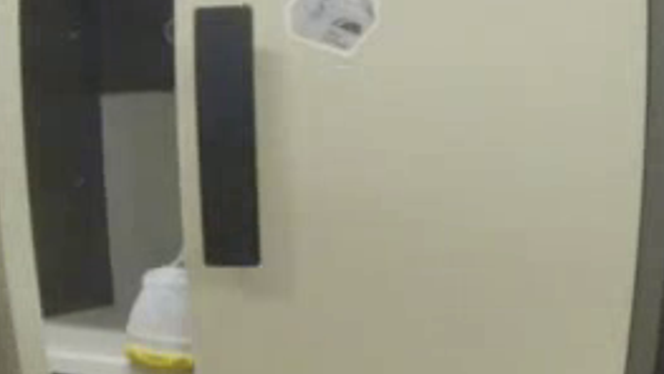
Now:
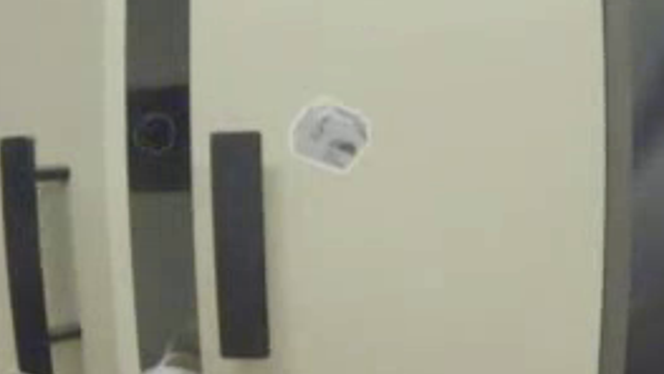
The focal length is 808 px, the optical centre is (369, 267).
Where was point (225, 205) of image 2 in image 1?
[210, 91]
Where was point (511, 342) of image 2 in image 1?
[535, 252]
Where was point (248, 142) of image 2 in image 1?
[237, 19]
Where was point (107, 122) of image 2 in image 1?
moved
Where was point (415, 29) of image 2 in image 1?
out of view
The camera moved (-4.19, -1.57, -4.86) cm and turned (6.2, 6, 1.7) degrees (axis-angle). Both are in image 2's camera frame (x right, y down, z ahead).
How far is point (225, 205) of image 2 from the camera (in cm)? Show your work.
In image 1: (210, 91)
Lens distortion: too large to triangulate
Depth: about 45.7 cm
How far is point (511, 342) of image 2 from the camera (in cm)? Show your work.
In image 1: (535, 252)
Lens distortion: too large to triangulate
Depth: about 49.0 cm
